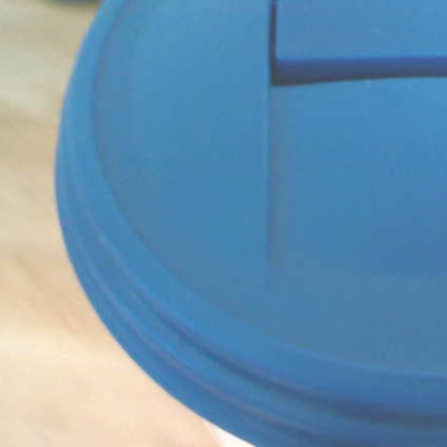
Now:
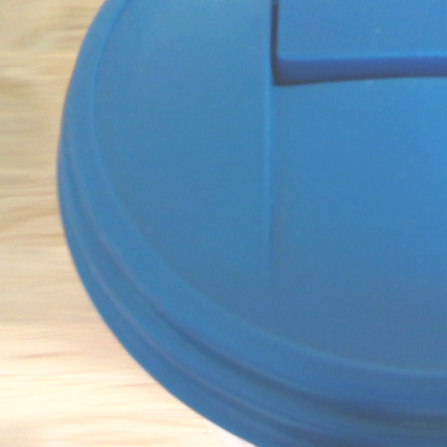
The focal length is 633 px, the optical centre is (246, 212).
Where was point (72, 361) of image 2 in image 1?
out of view
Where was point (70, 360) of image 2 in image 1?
out of view
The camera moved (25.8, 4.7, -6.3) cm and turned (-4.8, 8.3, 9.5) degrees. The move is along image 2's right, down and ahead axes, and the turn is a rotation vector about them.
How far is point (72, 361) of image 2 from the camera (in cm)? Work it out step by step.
Same point in image 1: out of view, so can't triangulate
Estimated depth ~ 37.2 cm
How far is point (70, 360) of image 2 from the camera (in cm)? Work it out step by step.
Same point in image 1: out of view, so can't triangulate
Estimated depth ~ 37.3 cm
